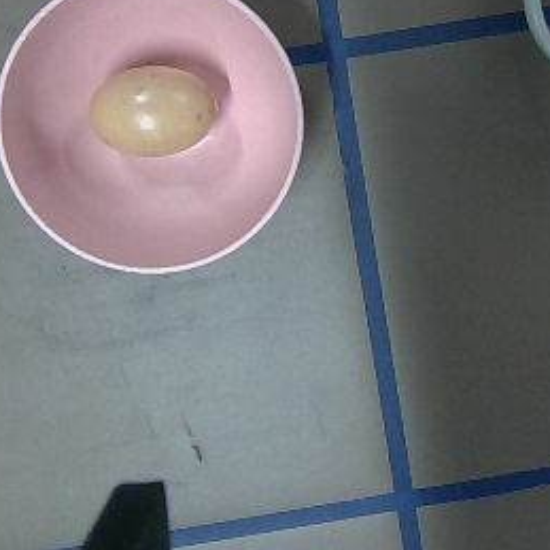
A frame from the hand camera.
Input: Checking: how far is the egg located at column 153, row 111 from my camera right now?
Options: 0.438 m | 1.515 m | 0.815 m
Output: 0.438 m
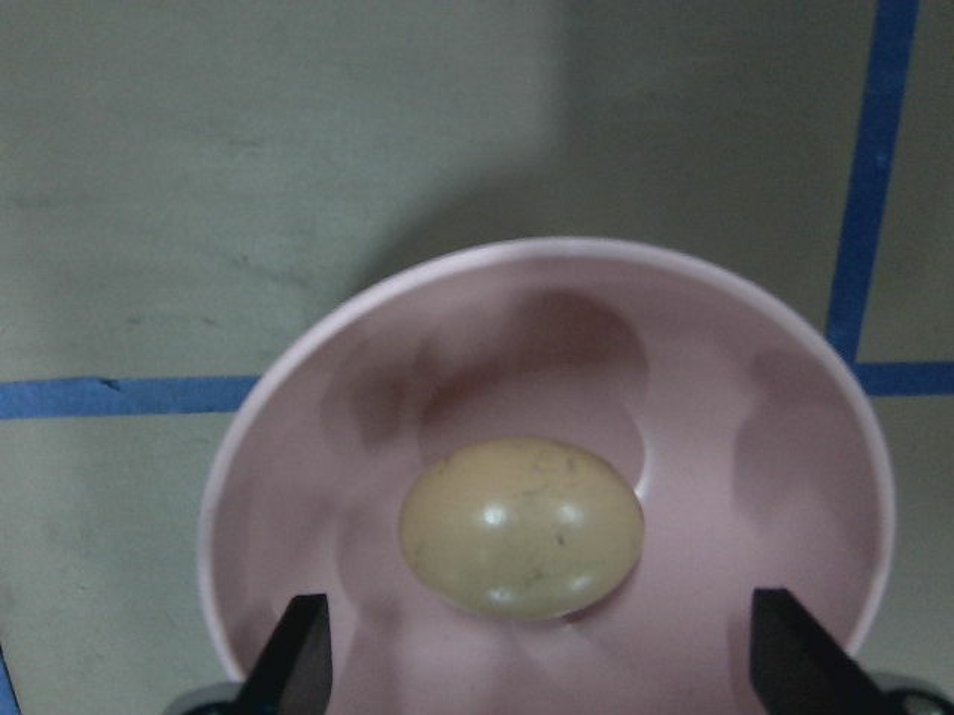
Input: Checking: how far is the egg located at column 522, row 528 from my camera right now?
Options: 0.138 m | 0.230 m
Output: 0.138 m
